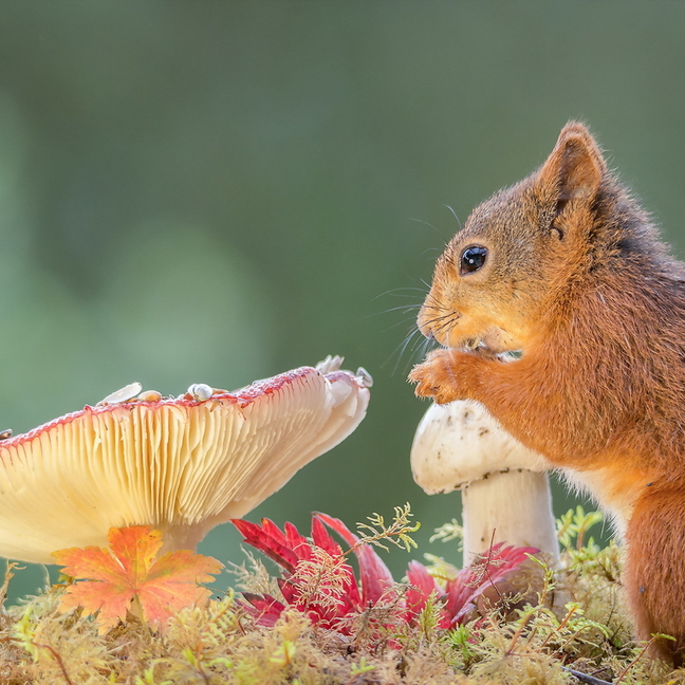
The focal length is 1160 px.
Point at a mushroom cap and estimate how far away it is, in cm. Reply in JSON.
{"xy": [132, 467], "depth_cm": 27.4}
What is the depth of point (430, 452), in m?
0.34
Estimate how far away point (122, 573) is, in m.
0.27
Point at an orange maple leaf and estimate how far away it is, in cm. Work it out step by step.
Location: (133, 576)
Endpoints: (62, 572), (222, 568)
Size in the image = √((222 − 62)² + (572 − 568)²) = 160 px
True size ≈ 3.7 cm
Depth = focal length × true size / size in the image = 1160 × 3.7 / 160 = 26.8 cm
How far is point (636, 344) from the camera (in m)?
0.30
